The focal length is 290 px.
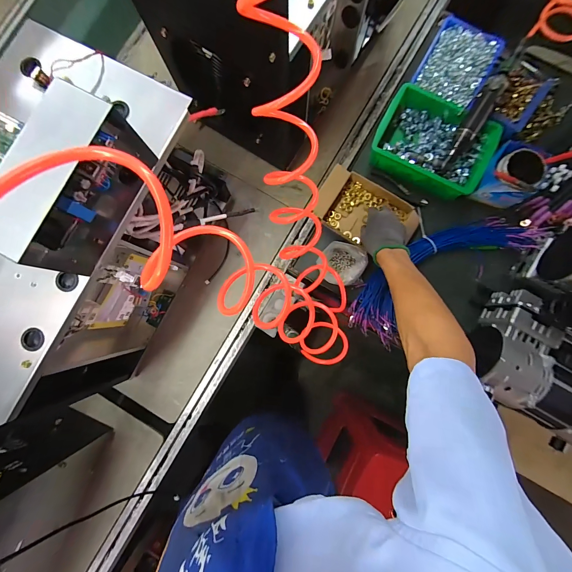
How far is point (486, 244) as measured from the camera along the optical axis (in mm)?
659

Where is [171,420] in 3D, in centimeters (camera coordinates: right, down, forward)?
(-27.3, 32.1, 68.0)

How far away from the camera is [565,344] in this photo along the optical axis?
619 mm

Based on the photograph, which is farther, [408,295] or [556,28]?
[556,28]

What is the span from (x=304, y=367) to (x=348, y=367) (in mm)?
251

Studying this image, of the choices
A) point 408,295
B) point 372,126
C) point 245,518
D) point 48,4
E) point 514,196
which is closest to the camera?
point 245,518

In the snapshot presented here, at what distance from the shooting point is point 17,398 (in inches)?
14.50

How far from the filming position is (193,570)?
1.038 ft

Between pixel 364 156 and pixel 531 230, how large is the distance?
1.357ft

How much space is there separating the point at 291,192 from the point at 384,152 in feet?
0.755

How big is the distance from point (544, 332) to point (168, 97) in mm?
767

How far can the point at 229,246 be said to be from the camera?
2.319 ft

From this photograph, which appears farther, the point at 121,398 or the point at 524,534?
the point at 121,398

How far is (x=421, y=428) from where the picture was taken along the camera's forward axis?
254 millimetres

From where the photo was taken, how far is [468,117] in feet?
2.006

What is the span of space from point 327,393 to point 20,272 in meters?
1.345

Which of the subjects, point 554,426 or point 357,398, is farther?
point 357,398

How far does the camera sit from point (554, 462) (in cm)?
107.7

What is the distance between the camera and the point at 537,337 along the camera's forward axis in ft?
1.808

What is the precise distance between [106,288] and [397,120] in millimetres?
753

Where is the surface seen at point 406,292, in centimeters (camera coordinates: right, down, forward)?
(17.9, 1.0, 42.5)

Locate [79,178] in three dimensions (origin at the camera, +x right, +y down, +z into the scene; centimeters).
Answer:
(-24.0, -12.5, 33.2)

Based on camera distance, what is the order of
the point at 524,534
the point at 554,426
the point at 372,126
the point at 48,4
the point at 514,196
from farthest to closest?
the point at 48,4
the point at 372,126
the point at 514,196
the point at 554,426
the point at 524,534
